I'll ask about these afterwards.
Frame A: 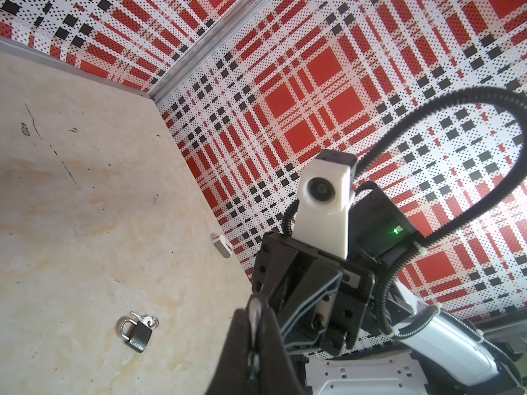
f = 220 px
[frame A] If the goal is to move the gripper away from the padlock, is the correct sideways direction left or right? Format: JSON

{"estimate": "right"}

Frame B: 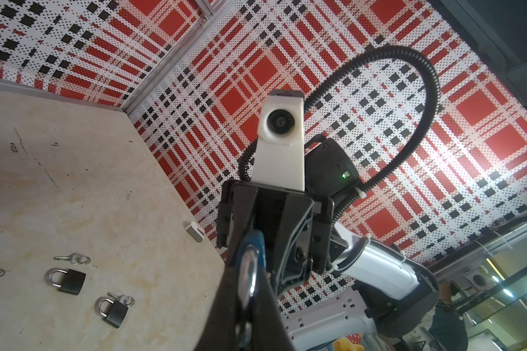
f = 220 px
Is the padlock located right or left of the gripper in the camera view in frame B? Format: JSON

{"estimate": "left"}

